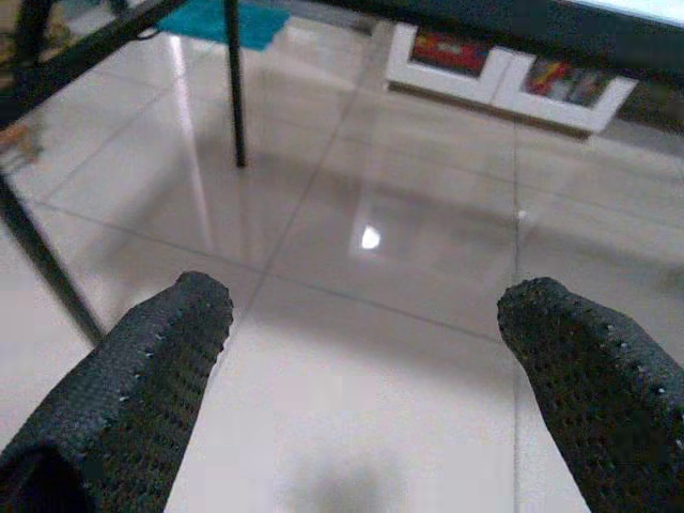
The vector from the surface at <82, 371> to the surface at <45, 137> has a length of 48.5in.
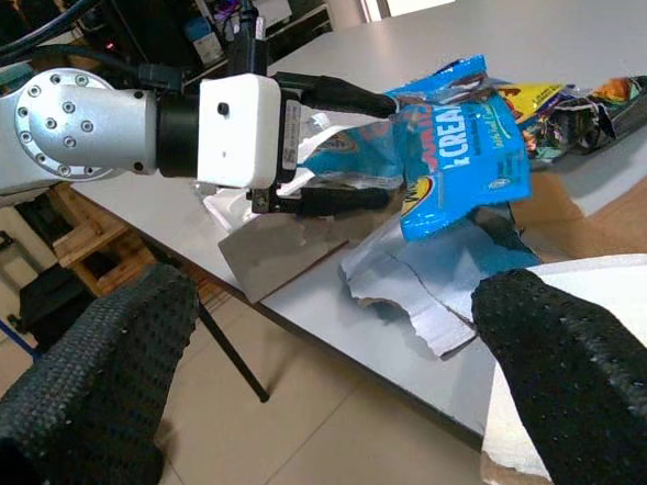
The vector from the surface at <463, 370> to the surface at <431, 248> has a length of 3.1in.
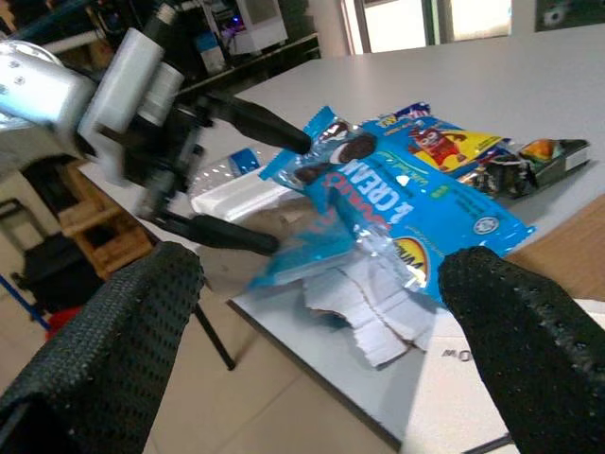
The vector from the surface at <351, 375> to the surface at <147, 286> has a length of 6.2in.
